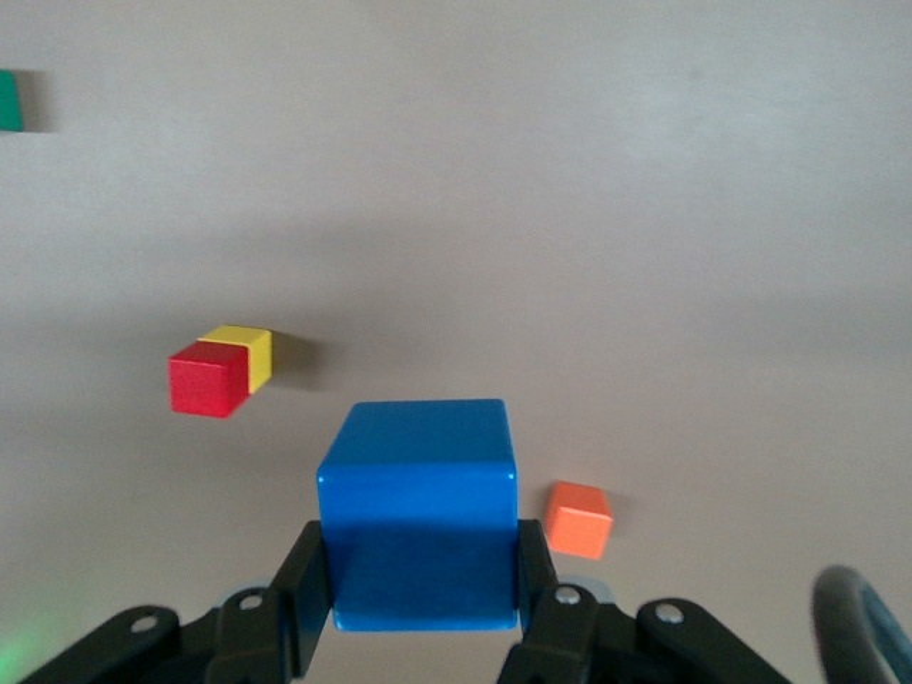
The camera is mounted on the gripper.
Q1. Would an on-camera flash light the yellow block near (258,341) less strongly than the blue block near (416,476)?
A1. Yes.

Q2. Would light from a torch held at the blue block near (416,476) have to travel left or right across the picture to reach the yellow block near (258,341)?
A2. Left.

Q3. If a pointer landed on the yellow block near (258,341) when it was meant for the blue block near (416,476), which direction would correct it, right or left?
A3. Right.

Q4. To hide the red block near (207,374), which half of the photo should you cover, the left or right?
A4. Left.

